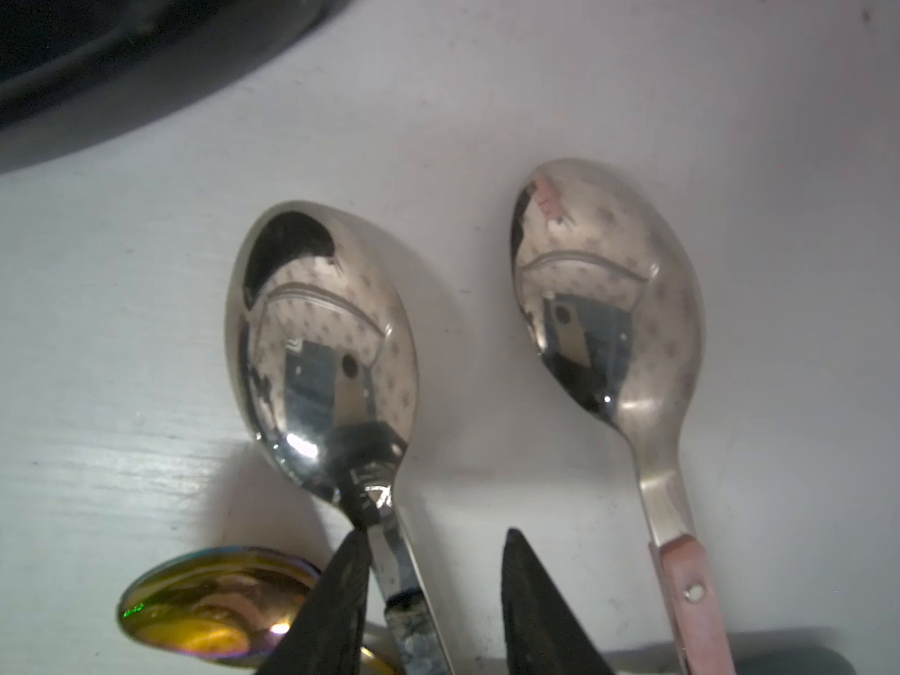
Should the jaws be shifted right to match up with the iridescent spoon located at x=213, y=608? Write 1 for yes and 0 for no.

0

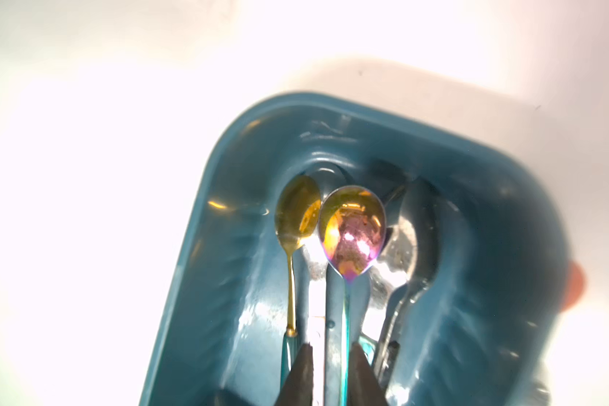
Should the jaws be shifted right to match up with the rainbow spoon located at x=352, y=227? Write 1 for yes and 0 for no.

1

